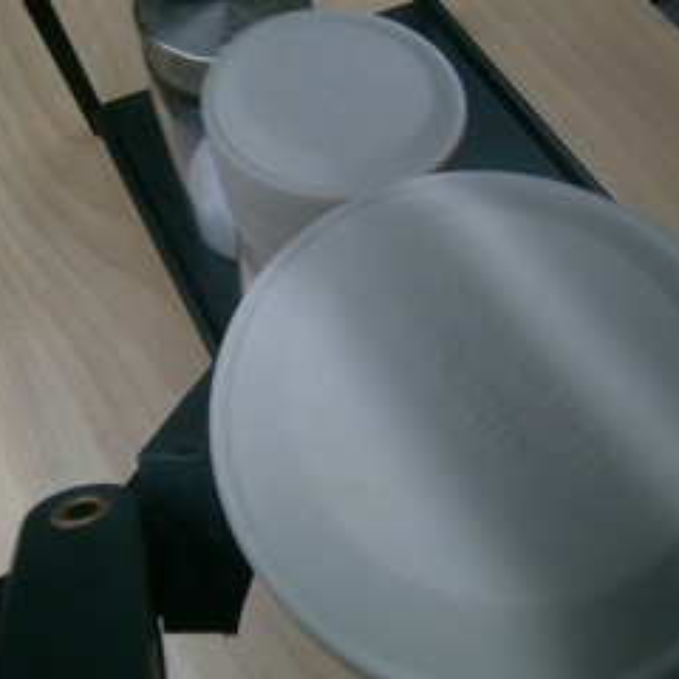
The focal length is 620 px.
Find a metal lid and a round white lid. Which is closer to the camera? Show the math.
Metal lid: at (188, 49), depth: about 17.5 cm
Round white lid: at (332, 97), depth: about 12.7 cm
Compare the depths: 12.7 < 17.5
Closer: round white lid
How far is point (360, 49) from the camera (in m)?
0.135
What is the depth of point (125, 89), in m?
0.320
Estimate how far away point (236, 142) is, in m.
0.121
